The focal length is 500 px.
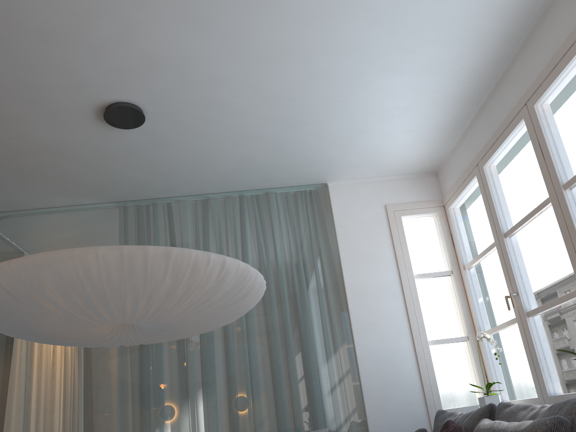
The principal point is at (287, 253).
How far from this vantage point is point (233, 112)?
3.13 meters

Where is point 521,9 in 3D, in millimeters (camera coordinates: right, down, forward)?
(1218, -1272, 2598)

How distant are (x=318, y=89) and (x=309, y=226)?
1295 millimetres

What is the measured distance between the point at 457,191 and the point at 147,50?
2508mm

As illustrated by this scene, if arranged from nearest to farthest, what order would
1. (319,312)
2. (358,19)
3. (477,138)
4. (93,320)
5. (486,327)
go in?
(93,320), (358,19), (477,138), (319,312), (486,327)

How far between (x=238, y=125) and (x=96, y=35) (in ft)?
3.49

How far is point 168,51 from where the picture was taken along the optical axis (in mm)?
2570

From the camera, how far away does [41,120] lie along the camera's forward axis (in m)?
2.96

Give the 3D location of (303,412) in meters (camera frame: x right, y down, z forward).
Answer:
(0.11, 1.14, 3.56)

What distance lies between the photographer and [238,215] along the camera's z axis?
405 cm

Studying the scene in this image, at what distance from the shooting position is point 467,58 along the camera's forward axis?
2906 mm

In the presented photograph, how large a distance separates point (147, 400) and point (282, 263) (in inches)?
55.8

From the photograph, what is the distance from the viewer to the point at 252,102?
3048 mm

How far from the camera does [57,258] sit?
191 cm

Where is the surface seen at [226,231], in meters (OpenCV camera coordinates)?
(-0.49, -0.18, 4.01)

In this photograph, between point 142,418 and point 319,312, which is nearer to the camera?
point 142,418

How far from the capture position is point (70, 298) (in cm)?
203

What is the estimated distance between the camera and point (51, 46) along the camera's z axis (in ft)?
8.03

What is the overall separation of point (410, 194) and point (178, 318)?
252cm

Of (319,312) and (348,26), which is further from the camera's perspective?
(319,312)

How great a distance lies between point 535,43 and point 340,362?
2394 millimetres

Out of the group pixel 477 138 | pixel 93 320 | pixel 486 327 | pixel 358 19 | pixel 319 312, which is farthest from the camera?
pixel 486 327

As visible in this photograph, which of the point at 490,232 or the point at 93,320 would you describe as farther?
the point at 490,232
